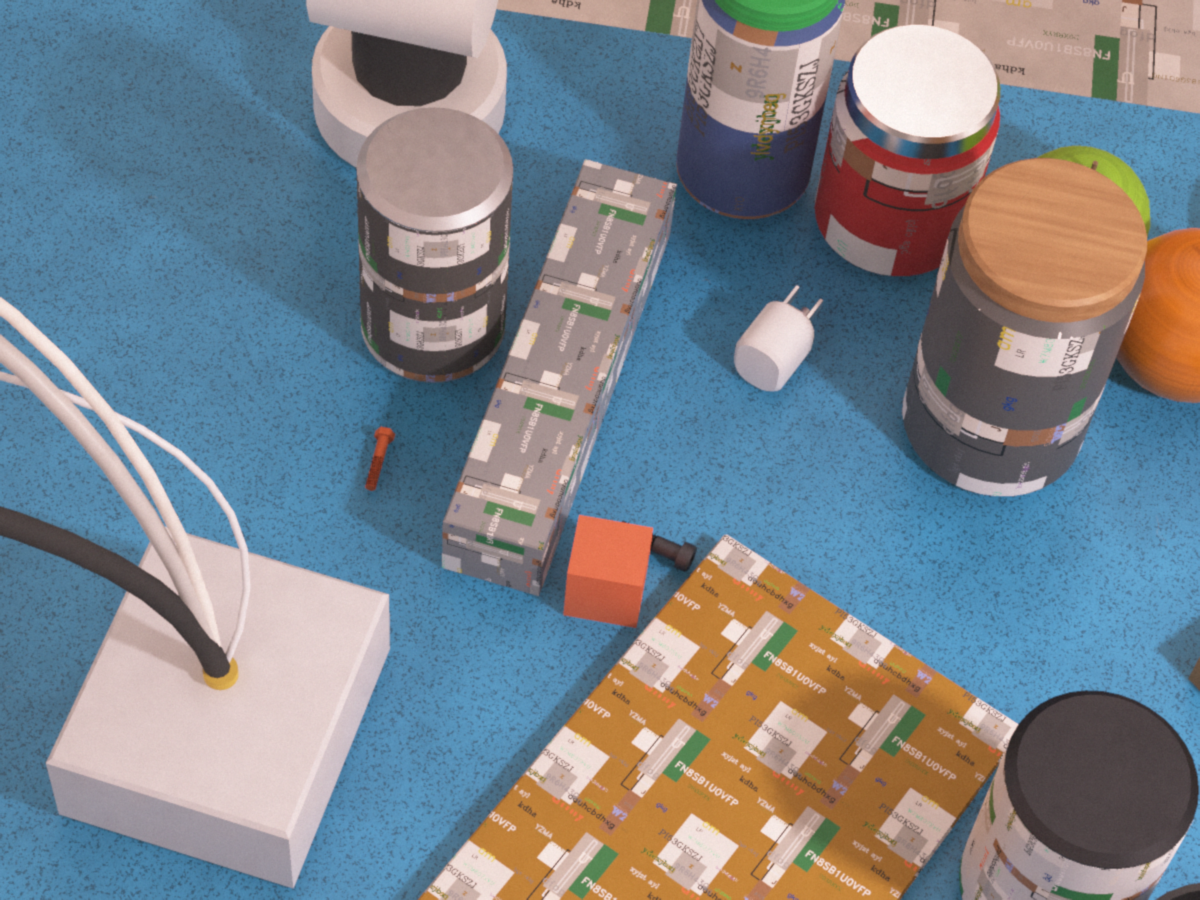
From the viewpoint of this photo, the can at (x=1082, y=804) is 1.02 m away.
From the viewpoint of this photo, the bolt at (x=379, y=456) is 1.21 m away.
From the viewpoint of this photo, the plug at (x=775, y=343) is 1.22 m away.
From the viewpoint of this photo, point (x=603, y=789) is 1.12 m away.
